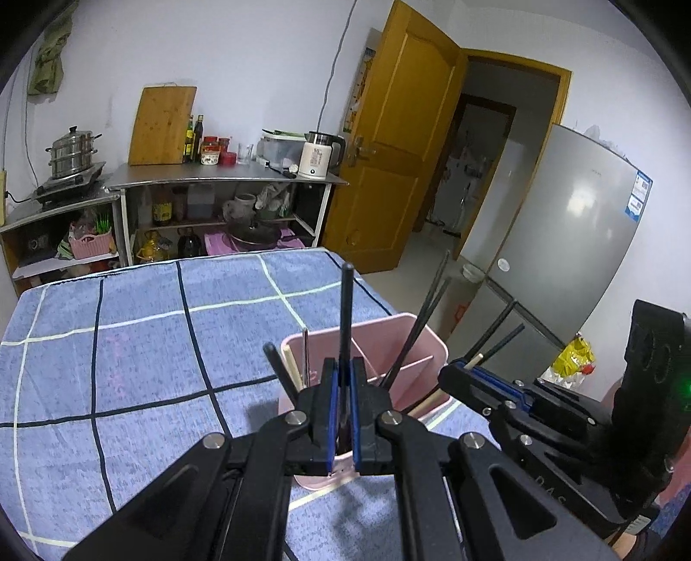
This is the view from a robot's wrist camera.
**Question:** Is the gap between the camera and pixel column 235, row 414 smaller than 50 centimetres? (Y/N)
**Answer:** Y

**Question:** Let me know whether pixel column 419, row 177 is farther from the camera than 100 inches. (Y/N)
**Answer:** N

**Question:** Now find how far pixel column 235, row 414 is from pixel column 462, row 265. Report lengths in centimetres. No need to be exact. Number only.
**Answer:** 300

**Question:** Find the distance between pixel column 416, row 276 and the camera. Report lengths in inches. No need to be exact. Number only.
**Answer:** 89

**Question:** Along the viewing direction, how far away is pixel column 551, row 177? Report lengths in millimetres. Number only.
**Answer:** 711

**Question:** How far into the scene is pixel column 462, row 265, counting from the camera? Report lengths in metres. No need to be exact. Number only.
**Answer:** 2.81

